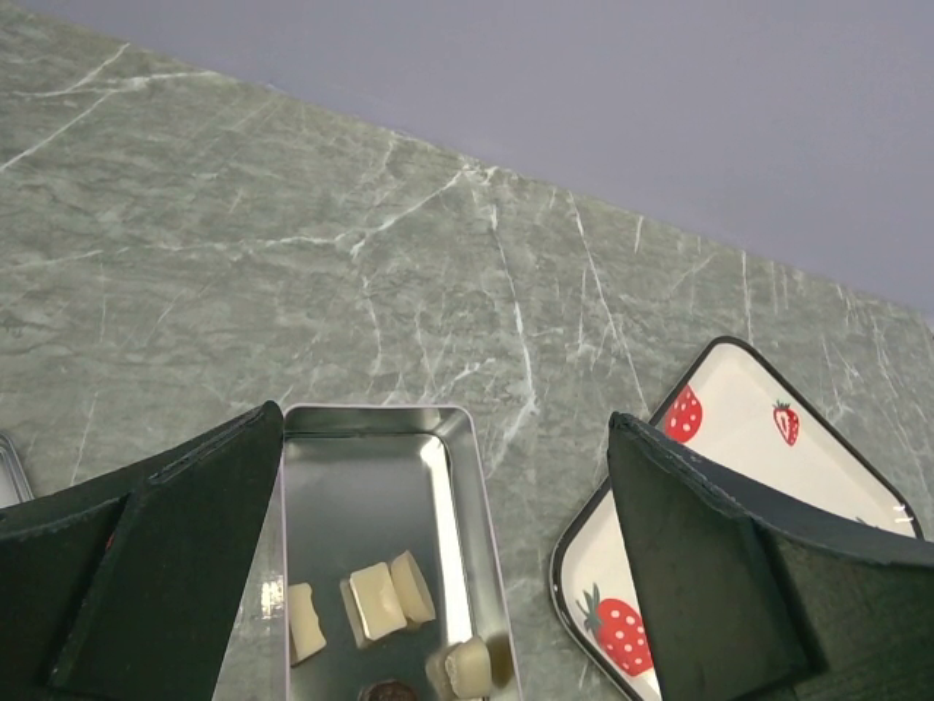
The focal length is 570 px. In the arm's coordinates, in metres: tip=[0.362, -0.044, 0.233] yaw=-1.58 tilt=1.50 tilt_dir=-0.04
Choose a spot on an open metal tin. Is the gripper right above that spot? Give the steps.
Open metal tin: at (475, 498)
Spot straight below the gripper: (307, 584)
Error right in the picture ~ 0.090 m
Error up in the picture ~ 0.058 m
Picture right, in the arm's axes = (cos(yaw), sin(yaw)) = (cos(-1.58), sin(-1.58)) = (-0.009, -1.000)
Picture up, in the arm's axes = (-sin(yaw), cos(yaw)) = (1.000, -0.009)
Move = error right * picture right + error up * picture up = 0.090 * (-0.009, -1.000) + 0.058 * (1.000, -0.009) = (0.057, -0.091) m
Target = tip + move = (0.362, -0.044) + (0.057, -0.091) = (0.419, -0.135) m
Length of the move = sqrt(0.057**2 + (-0.091)**2) = 0.107 m
Lined up (within 0.02 m)? 0.107 >= 0.02, so no
